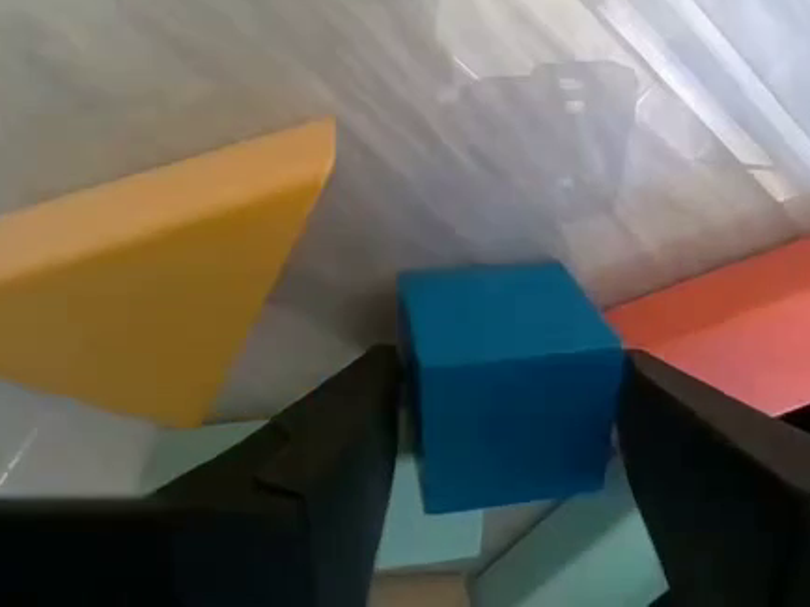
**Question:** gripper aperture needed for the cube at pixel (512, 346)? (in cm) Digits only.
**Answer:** 3.2

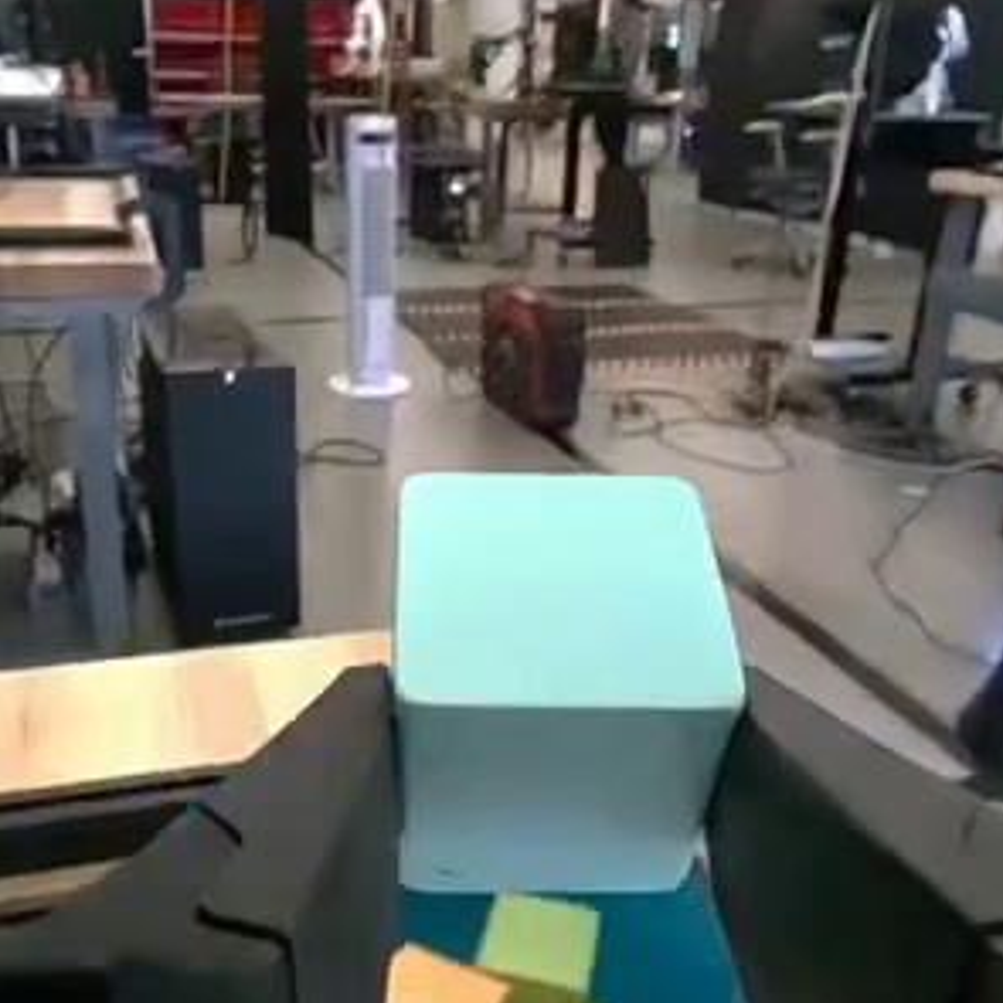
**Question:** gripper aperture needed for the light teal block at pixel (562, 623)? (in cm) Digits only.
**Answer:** 3.0

